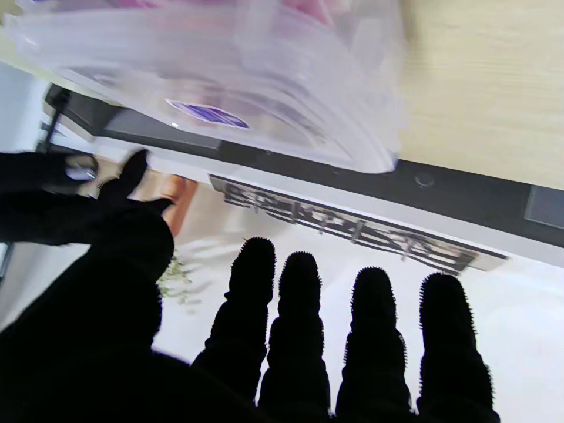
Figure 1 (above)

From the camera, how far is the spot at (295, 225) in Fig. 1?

about 51.3 centimetres

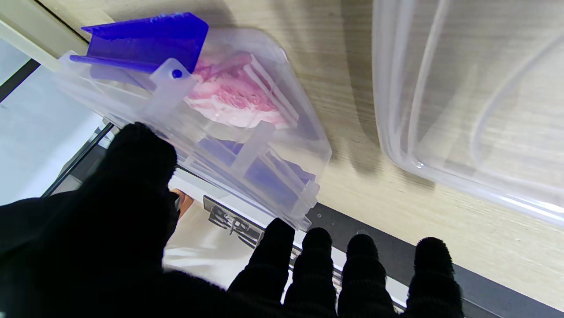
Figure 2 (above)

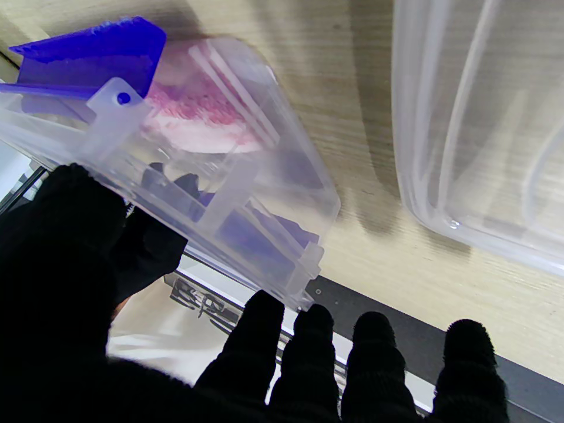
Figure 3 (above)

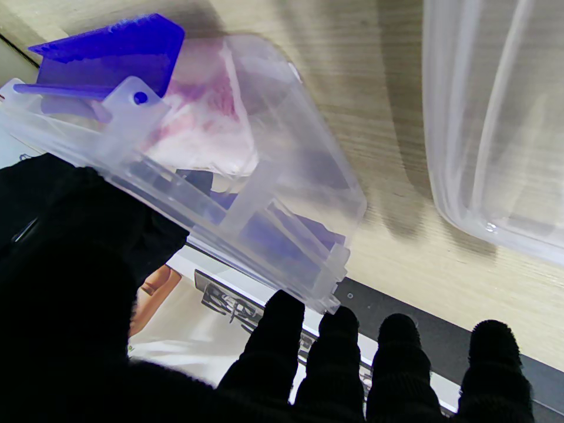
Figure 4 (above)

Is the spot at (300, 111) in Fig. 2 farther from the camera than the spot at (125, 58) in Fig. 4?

yep

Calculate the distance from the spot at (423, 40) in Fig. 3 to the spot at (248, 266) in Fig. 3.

about 8.2 centimetres

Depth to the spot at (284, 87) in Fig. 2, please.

about 12.8 centimetres

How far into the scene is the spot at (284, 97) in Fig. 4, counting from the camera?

about 11.0 centimetres

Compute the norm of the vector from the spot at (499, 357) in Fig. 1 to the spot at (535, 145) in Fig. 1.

about 28.3 centimetres

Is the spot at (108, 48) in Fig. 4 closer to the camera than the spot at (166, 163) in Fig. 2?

nope

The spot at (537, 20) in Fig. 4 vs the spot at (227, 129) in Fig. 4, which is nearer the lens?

the spot at (537, 20) in Fig. 4

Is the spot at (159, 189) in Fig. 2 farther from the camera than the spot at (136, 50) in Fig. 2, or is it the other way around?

the spot at (136, 50) in Fig. 2

